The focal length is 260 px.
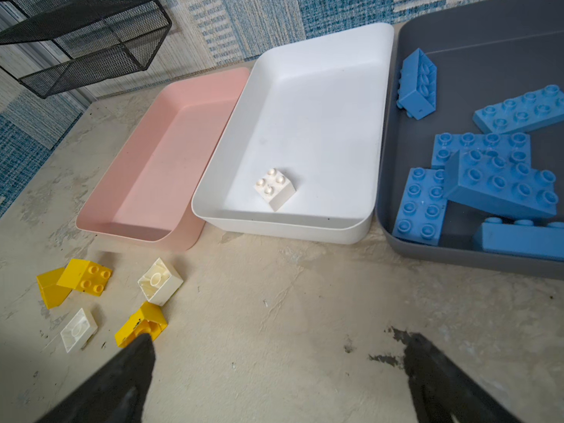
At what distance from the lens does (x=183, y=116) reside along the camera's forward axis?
1.485 feet

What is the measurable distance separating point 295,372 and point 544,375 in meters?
0.153

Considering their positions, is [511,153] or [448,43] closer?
[511,153]

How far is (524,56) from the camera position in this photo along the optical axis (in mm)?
263

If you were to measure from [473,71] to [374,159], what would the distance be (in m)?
0.143

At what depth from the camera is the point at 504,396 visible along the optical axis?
155 mm

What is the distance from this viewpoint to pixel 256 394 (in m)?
0.201

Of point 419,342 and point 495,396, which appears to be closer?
point 419,342

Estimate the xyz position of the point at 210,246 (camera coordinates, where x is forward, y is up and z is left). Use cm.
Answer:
(28.8, -3.7, 7.9)

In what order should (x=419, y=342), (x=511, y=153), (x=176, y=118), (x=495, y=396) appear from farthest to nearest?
(x=176, y=118) → (x=511, y=153) → (x=495, y=396) → (x=419, y=342)

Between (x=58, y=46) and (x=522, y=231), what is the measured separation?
0.849 metres

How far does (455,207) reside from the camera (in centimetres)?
21.2

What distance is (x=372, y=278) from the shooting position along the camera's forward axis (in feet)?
0.695

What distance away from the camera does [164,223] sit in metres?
0.332

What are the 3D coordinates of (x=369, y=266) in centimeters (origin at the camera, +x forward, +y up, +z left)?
(21.7, -4.3, -7.3)

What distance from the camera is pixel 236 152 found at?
329mm

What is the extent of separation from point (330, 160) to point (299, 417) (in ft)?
0.716

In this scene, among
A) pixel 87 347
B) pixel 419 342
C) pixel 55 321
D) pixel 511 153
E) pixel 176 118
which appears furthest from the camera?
pixel 176 118

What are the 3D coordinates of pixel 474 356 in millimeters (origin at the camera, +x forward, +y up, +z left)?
(168, -88, -124)

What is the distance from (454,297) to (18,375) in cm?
45.7

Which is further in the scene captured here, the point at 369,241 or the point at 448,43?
the point at 448,43

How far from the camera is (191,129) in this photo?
0.421 m

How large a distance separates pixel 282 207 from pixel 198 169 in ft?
0.500
